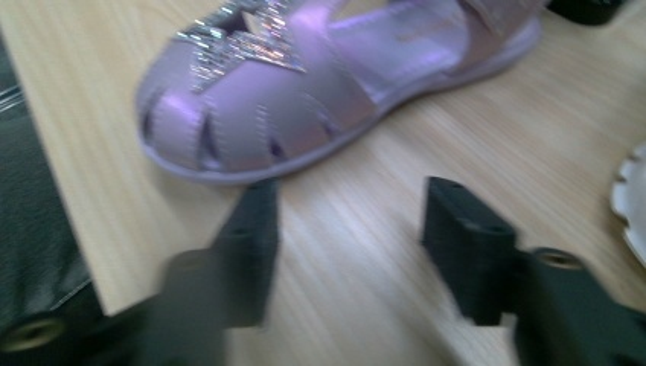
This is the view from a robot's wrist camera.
[request] Depth of pixel (75, 183) from the viewer in centimetres? No need to be exact. Just the number.
[reply] 13
[request] Depth of pixel (300, 133) from the viewer in centimetres? No need to be exact. Just the number.
[reply] 11
[request] Depth of pixel (537, 58) from the viewer in centimetres? No need to be exact. Just the number.
[reply] 16
[request] Depth of pixel (378, 171) from the viewer in centimetres? No need to be exact. Just the number.
[reply] 13
[request] Depth of pixel (616, 269) from the viewer in centimetres? No need to be exact. Just the number.
[reply] 11
[request] Depth of pixel (147, 255) from the viewer in centimetres? No need to be exact. Just the number.
[reply] 12
